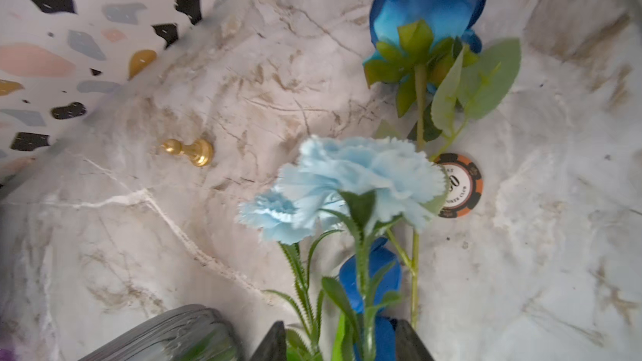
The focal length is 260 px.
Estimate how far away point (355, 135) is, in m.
0.20
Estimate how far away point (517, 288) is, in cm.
15.5
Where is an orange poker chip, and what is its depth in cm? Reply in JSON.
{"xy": [458, 184], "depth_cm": 16.8}
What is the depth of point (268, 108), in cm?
22.8
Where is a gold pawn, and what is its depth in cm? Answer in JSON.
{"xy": [189, 150], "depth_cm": 23.5}
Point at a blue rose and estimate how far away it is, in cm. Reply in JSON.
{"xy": [428, 2], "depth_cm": 12.9}
